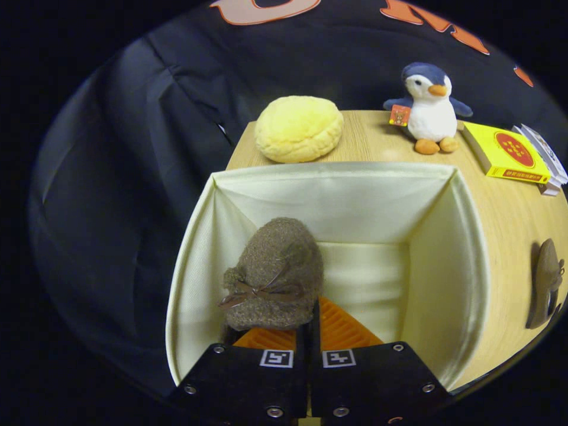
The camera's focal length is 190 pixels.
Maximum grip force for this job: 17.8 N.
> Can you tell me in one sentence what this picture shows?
A gripper reaches over an open cream fabric box with a fuzzy brown slipper-like item at its fingers, while a yellow plush, a toy penguin and some other items sit on the wooden table around it.
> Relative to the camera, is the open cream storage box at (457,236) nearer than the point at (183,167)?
Yes
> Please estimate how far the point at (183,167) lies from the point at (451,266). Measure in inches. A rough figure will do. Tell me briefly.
31 in or so.
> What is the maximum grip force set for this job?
The maximum grip force is 17.8 N.
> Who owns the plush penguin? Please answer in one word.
Unknown
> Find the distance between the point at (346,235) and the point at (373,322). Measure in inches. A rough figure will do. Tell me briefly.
5 in or so.
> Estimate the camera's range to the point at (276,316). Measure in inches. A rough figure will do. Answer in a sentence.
I'd say 4 in.
